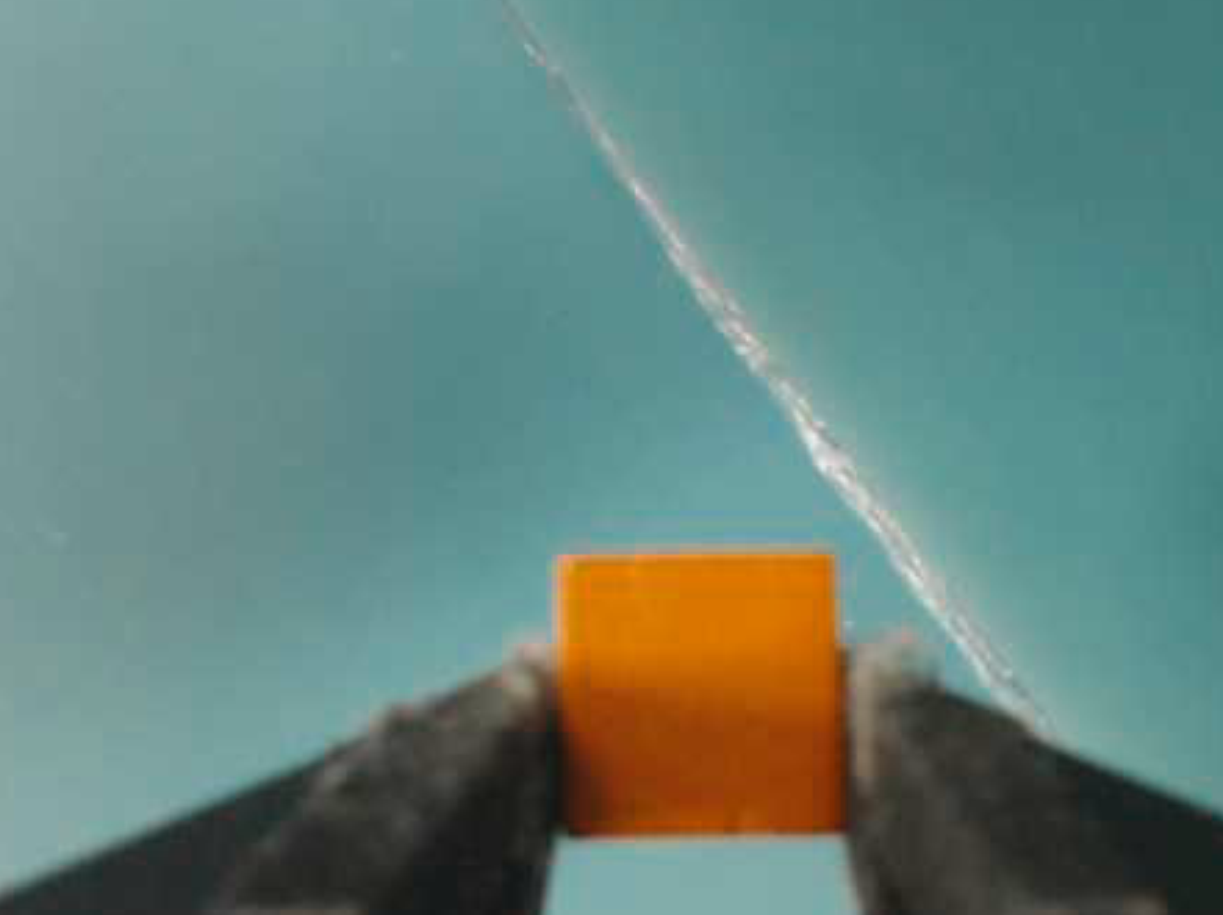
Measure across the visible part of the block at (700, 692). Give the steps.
Actual size ≈ 2.3 cm
Endpoints: (698, 556), (703, 833)
Size in the image = √((703 − 698)² + (833 − 556)²) = 277 px
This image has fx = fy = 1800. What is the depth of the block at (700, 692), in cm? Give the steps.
Depth = focal length × actual size ÷ size in the image = 1800 × 2.3 ÷ 277 = 14.9 cm
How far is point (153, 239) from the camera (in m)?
0.330
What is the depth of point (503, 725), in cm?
12.8
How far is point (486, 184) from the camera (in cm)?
33.4
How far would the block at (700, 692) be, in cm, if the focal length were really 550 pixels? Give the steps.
Depth = focal length × actual size ÷ size in the image = 550 × 2.3 ÷ 277 = 4.6 cm
